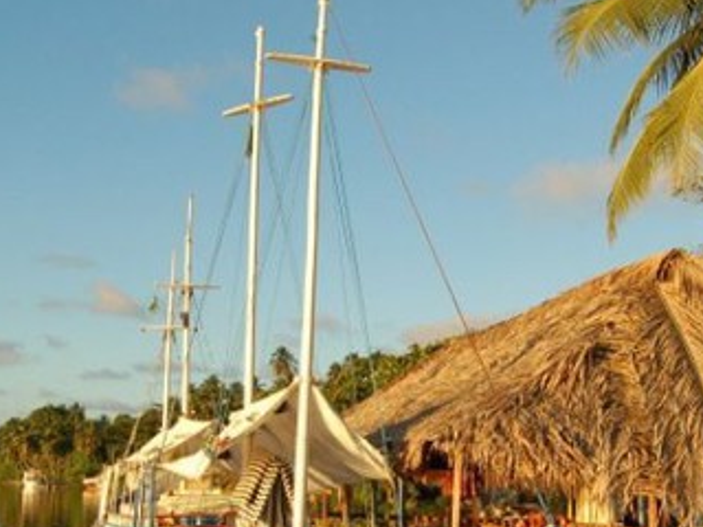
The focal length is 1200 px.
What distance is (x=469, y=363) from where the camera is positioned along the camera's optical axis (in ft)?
61.6

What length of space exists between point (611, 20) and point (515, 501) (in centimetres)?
1172

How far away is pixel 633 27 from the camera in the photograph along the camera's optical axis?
1702cm

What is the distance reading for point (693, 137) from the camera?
16.0m

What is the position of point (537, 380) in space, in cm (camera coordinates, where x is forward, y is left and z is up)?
(1390, -216, -137)

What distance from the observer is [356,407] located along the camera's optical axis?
2418cm

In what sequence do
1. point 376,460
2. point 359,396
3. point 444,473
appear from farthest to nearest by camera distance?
point 359,396 → point 444,473 → point 376,460

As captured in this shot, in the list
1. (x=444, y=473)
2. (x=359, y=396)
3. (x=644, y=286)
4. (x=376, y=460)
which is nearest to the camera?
(x=376, y=460)

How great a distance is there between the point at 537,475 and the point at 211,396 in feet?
210

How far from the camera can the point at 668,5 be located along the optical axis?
1681 centimetres

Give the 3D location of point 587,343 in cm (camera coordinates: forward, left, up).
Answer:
(1458, -288, -98)

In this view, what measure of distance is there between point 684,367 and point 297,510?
17.6ft

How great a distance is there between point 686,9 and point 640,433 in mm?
7067

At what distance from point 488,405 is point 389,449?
1.55 meters

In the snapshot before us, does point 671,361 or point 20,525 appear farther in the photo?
point 20,525

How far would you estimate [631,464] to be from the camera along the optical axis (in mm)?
12926

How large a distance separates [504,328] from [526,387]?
603 cm

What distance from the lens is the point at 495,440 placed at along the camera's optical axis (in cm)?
1305

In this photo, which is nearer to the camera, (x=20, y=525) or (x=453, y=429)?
(x=453, y=429)

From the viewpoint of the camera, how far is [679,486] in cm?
1263

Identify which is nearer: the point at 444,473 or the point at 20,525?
the point at 444,473

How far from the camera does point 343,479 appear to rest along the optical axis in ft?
49.5

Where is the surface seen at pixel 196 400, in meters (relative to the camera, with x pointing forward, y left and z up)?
(76.20, 9.84, -8.75)
